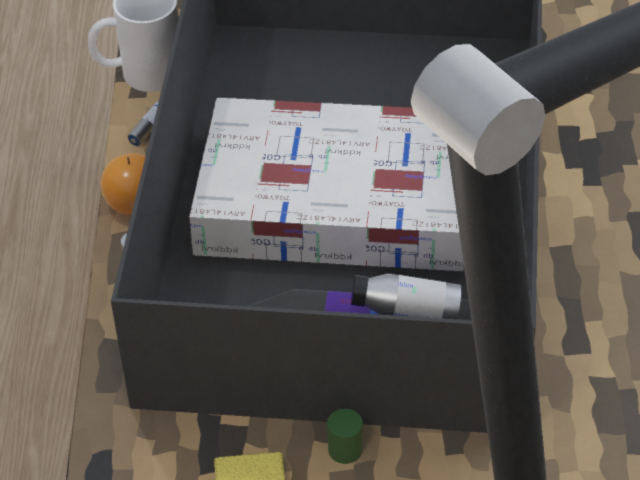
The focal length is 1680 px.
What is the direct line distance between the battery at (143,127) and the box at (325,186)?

About 0.27 m.

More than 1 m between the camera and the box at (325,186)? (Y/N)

Y.

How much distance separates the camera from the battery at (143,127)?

About 1.97 m.

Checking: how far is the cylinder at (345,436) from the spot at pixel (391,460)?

About 0.06 m.

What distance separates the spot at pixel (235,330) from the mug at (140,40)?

About 0.51 m.

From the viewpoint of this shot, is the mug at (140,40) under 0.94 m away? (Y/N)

N.

